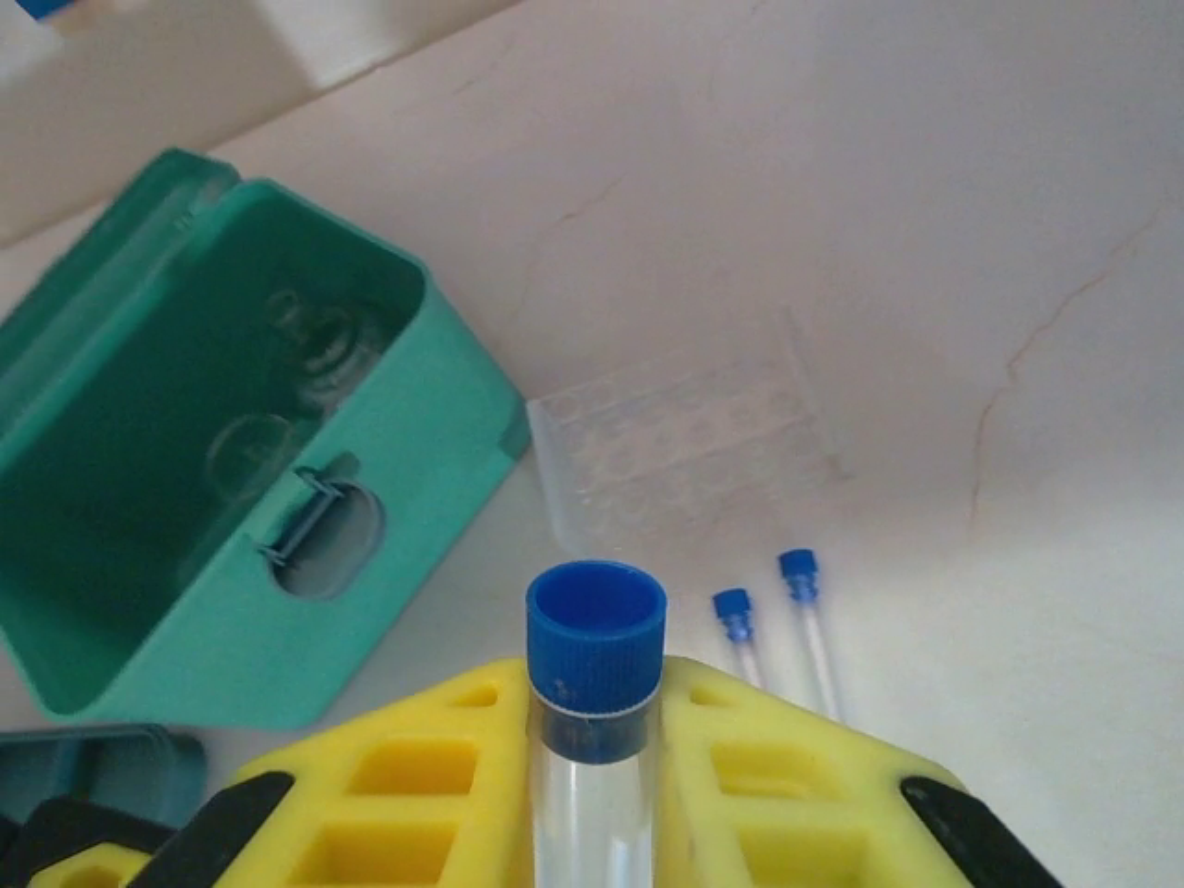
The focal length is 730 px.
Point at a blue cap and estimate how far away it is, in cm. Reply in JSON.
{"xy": [594, 611], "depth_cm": 8.3}
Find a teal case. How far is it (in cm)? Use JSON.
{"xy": [256, 424], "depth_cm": 38.0}
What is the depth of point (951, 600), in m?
0.291
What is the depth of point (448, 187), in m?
0.491
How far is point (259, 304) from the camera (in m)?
0.381
